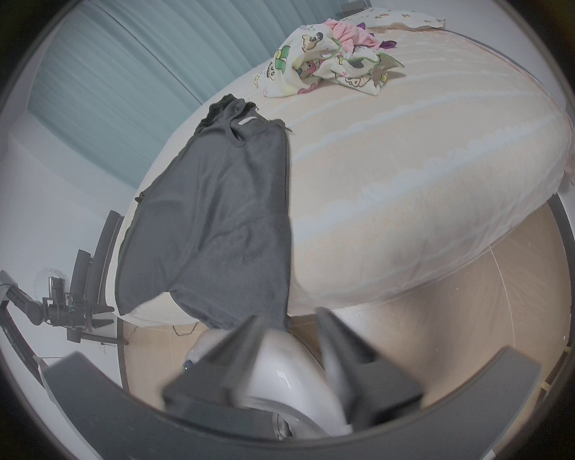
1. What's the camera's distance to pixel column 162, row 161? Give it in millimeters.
Maybe 581 millimeters.
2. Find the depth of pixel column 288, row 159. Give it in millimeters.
Estimated at 146 millimeters.
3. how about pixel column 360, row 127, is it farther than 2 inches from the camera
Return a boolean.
true
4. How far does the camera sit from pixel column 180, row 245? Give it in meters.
Depth: 0.172 meters.
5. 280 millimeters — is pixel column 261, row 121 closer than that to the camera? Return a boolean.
true
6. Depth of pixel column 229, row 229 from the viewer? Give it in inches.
Depth: 5.4 inches.
